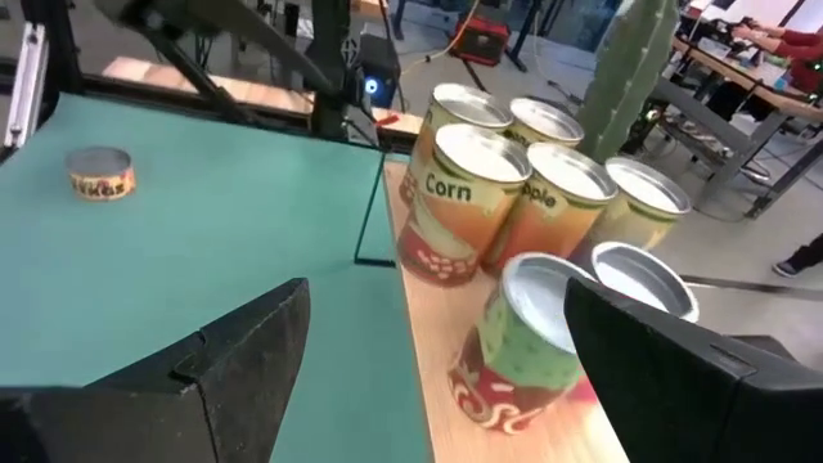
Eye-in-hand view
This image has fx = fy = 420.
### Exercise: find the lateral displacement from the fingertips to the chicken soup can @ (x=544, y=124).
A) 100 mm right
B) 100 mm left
A)

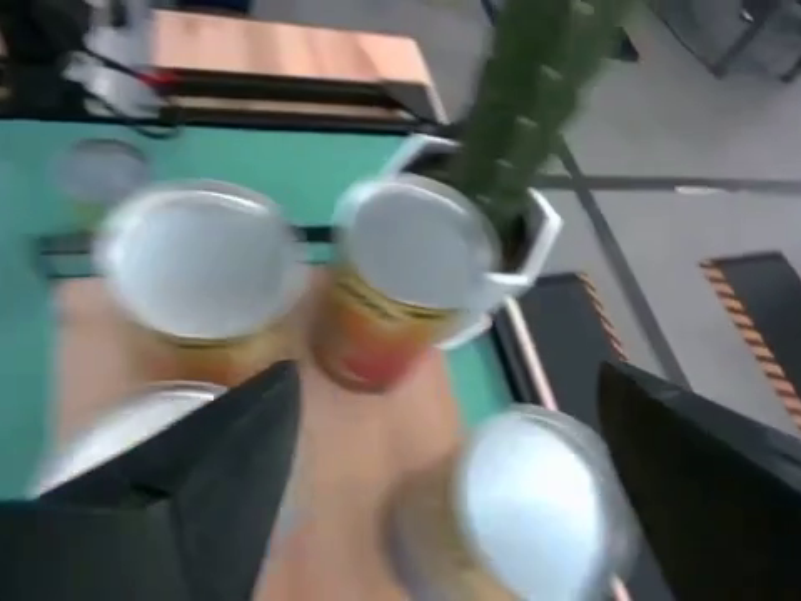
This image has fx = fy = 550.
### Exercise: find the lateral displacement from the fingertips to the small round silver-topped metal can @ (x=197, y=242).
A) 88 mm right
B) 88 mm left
B)

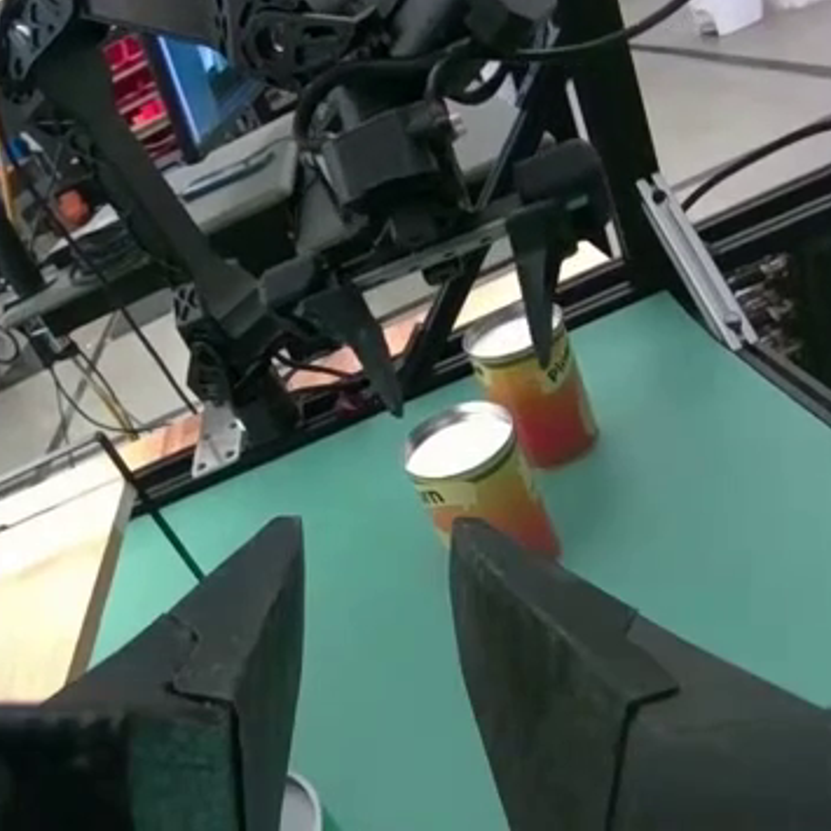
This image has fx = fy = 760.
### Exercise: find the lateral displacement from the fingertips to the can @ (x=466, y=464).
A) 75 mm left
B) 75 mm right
B)

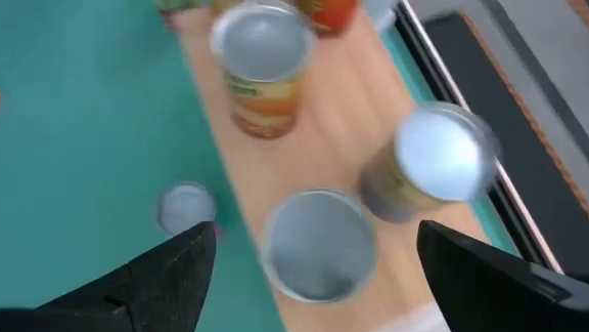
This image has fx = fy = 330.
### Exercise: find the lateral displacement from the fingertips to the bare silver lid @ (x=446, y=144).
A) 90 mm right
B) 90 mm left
A)

